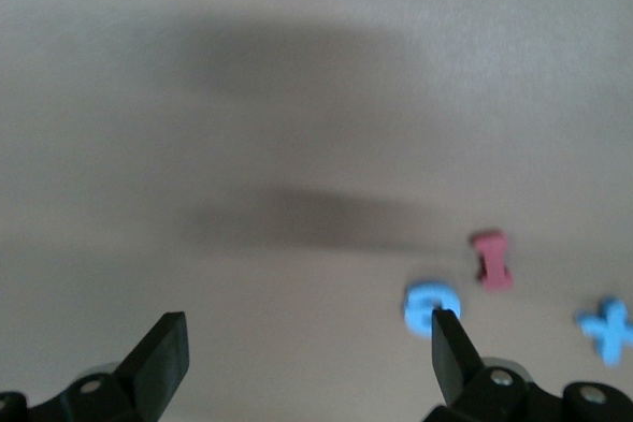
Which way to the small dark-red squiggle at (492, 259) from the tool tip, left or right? right
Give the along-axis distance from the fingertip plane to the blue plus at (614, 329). 62 mm
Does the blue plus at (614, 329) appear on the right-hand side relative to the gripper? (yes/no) yes
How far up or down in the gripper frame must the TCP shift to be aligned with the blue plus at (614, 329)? 40 mm down
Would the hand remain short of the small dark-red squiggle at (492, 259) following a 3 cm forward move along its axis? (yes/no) yes
